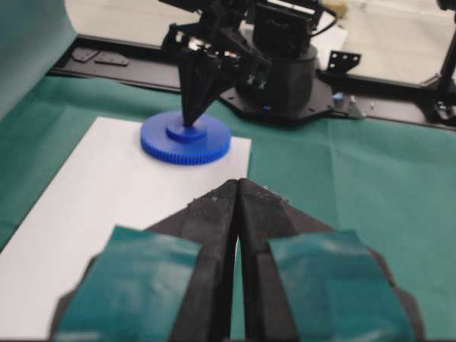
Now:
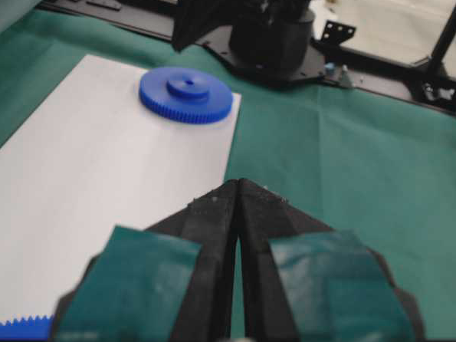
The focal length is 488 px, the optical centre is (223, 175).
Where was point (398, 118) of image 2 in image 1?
[412, 143]
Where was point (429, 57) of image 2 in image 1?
[438, 75]
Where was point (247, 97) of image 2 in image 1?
[258, 140]
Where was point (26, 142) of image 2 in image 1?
[44, 214]
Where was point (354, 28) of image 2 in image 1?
[359, 55]
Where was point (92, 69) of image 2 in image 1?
[103, 131]
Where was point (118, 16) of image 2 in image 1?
[126, 72]
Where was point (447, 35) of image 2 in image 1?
[454, 52]
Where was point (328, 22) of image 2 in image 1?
[332, 52]
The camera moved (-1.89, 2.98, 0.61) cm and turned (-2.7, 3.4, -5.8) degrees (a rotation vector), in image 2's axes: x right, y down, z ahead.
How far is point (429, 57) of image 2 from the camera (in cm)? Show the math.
In image 1: (438, 75)
Lens distortion: small
Corrected for the turn = (438, 75) rotated by (2.7, -3.4, 5.8) degrees = (416, 74)
Shift in y = 74 - 57 = 17 px
Pixels from centre = 74 - 175 = -101 px
Depth = (focal length × move down - pixels from centre × move ahead) / shift = (488 × 2.98 - (-101) × 0.61) / 17 = (1454.24 - (-61.61)) / 17 = 1515.85 / 17 = 89.2 cm
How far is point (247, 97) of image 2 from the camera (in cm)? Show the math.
In image 1: (258, 140)
Lens distortion: small
Corrected for the turn = (258, 140) rotated by (2.7, -3.4, 5.8) degrees = (234, 119)
Shift in y = 119 - 97 = 22 px
Pixels from centre = 119 - 175 = -56 px
Depth = (focal length × move down - pixels from centre × move ahead) / shift = (488 × 2.98 - (-56) × 0.61) / 22 = (1454.24 - (-34.16)) / 22 = 1488.4 / 22 = 67.7 cm
